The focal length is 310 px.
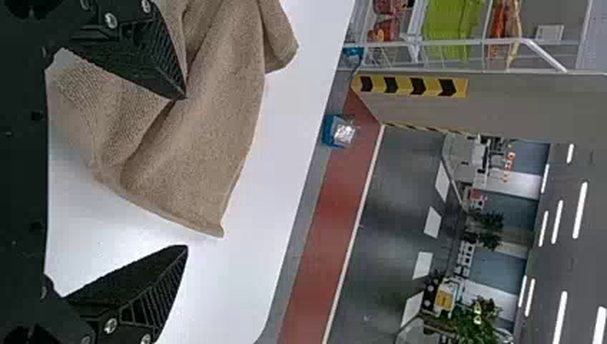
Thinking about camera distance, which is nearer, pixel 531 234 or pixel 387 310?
pixel 387 310

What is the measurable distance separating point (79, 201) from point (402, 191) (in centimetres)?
423.4

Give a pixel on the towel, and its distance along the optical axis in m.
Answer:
[206, 135], 0.325 m

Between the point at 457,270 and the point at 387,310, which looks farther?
the point at 457,270

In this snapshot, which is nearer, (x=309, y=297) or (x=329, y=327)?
(x=309, y=297)

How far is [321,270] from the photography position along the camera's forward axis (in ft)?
8.178

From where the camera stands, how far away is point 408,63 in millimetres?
2043

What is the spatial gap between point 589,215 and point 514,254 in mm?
6241

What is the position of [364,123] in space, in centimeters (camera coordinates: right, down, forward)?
(48.6, -40.4, 269.1)

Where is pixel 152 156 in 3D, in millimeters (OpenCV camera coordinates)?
(-137, -12, 273)

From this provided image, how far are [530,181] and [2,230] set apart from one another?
1355.1 cm

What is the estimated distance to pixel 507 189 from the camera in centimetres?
1138.2

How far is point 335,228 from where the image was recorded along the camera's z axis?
8.466 feet

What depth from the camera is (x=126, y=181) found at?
265 millimetres

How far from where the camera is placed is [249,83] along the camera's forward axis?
1.073 feet

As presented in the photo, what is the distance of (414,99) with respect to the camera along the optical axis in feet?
7.418

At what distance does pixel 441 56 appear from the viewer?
1.502 metres

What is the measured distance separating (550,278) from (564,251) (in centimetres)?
112.1
